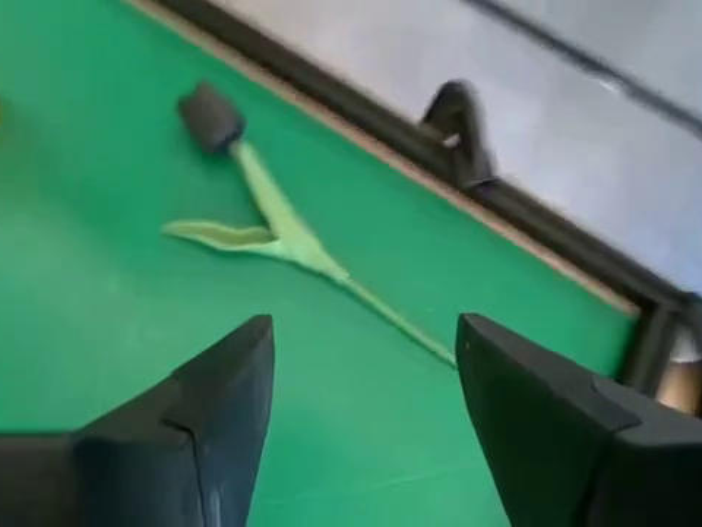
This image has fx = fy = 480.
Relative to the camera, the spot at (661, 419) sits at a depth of 6.4 cm.
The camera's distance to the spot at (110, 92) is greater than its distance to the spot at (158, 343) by 4.2 cm.
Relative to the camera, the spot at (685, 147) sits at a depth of 163.8 cm.
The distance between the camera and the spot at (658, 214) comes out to 152.9 cm.
